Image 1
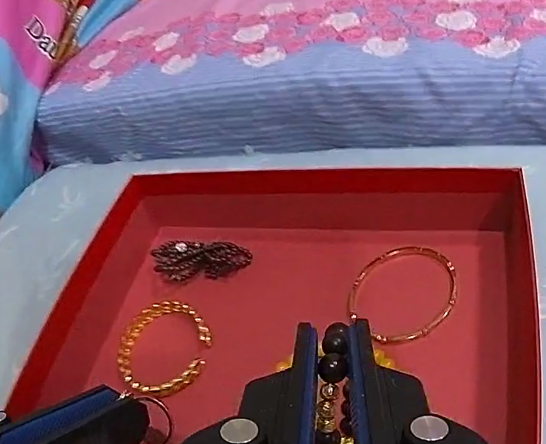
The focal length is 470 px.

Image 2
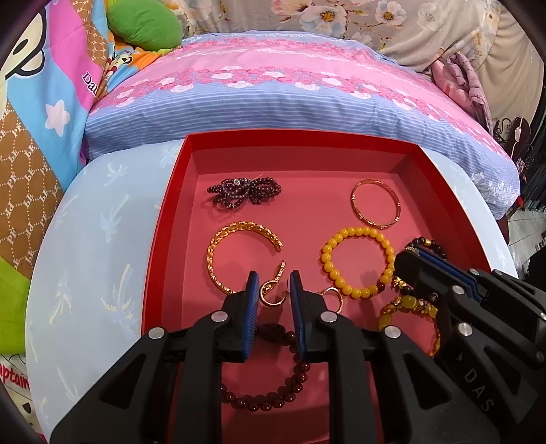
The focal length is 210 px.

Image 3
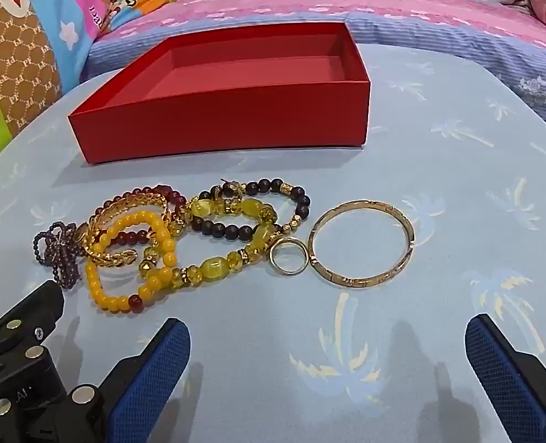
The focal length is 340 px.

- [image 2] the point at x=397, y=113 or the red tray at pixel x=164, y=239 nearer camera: The red tray at pixel x=164, y=239
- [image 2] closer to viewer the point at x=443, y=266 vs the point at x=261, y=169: The point at x=443, y=266
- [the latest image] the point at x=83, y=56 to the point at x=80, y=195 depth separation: 0.281 metres
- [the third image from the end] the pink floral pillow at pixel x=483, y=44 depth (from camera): 0.332 metres
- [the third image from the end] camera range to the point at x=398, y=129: 0.350 metres
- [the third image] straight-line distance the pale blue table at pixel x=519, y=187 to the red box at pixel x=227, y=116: 0.214 metres
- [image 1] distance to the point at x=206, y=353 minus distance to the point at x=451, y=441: 0.182 metres
